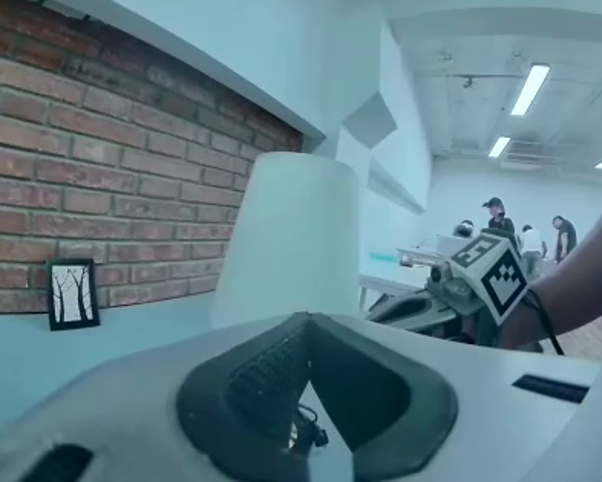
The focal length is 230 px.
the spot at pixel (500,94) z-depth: 232.7 centimetres
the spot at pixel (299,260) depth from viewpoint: 18.8 centimetres
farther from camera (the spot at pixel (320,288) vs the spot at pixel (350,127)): The spot at pixel (350,127)
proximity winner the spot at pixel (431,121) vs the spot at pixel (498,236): The spot at pixel (498,236)
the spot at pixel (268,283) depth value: 19.1 centimetres
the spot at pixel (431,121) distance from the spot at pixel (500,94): 136.5 centimetres
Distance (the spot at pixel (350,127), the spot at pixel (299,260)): 97.2 centimetres
